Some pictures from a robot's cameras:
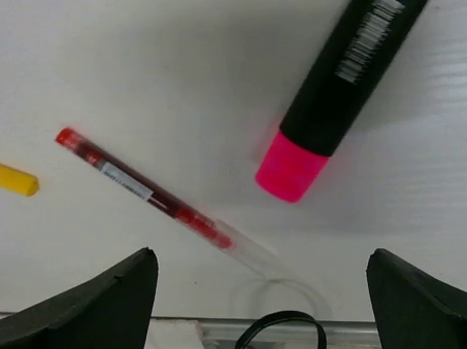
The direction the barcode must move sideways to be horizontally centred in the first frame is left.
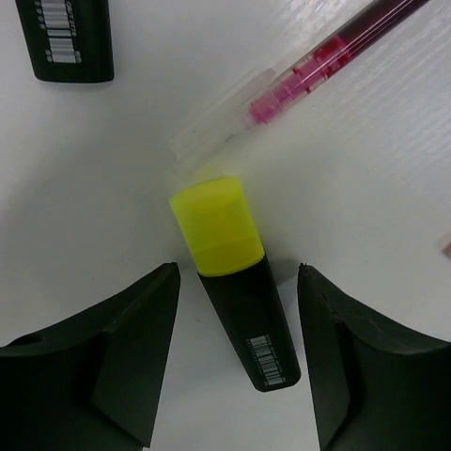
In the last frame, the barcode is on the left.
